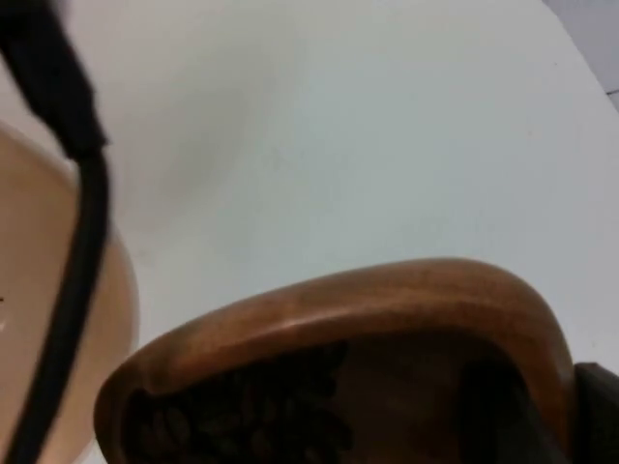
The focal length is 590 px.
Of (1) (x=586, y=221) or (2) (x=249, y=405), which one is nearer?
(2) (x=249, y=405)

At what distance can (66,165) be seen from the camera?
31.4 centimetres

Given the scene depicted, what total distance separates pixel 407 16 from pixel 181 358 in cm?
39.8

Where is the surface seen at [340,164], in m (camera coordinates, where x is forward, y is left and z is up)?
(0.409, -0.023, 0.059)

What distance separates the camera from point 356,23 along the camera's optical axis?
1.370 feet

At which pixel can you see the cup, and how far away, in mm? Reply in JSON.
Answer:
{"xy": [387, 308], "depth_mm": 102}

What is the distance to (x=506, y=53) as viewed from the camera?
1.645 ft

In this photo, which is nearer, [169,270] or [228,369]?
[228,369]

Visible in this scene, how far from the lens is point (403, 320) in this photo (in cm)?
10.2

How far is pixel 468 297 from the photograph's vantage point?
101 mm

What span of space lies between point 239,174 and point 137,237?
75 mm

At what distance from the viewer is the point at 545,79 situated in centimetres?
52.9

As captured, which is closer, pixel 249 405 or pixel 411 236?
pixel 249 405

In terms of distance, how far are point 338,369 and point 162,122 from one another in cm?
25.7

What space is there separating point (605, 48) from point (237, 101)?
36.6 centimetres

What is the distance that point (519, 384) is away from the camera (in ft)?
0.35

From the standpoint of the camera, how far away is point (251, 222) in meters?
0.37

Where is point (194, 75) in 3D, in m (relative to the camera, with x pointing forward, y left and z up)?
(0.353, 0.068, 0.103)
